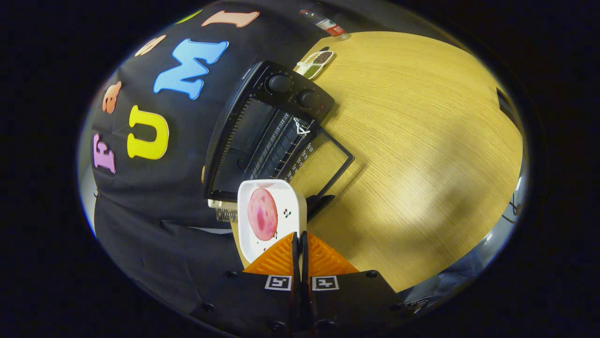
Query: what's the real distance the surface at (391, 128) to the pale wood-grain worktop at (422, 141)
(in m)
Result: 0.058 m.
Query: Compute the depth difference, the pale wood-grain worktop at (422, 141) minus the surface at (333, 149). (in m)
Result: -0.123 m.
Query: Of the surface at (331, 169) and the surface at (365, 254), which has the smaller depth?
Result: The surface at (365, 254).
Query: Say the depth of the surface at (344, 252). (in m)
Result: 0.230 m.
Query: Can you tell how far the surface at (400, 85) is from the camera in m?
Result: 0.187 m.
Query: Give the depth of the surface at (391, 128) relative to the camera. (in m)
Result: 0.206 m.
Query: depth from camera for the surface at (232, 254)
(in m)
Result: 0.798 m.
